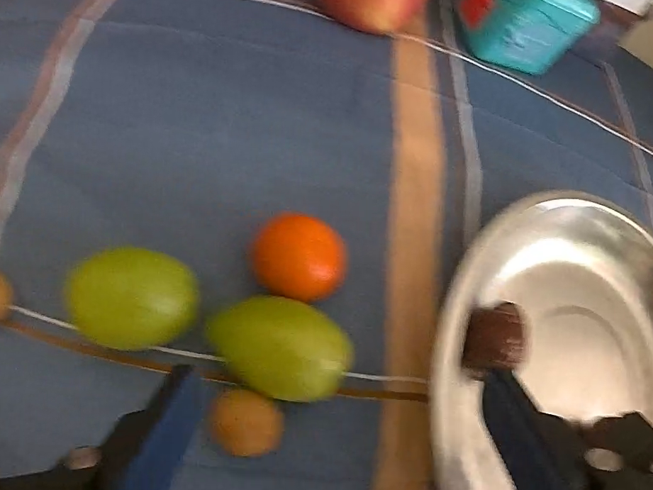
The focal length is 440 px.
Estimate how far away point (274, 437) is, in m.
0.153
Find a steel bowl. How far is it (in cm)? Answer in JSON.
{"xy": [615, 326], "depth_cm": 23.6}
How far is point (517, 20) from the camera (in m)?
0.249
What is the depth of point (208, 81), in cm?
21.1
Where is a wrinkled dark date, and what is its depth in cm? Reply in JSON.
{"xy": [493, 342], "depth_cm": 17.7}
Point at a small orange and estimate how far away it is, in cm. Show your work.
Pixel: (296, 252)
Endpoints: (253, 244), (346, 269)
Size in the image = sqrt((346 - 253)^2 + (269 - 244)^2) = 96 px
True size ≈ 3.9 cm
Distance = focal length * true size / size in the image = 440 * 3.9 / 96 = 17.9 cm
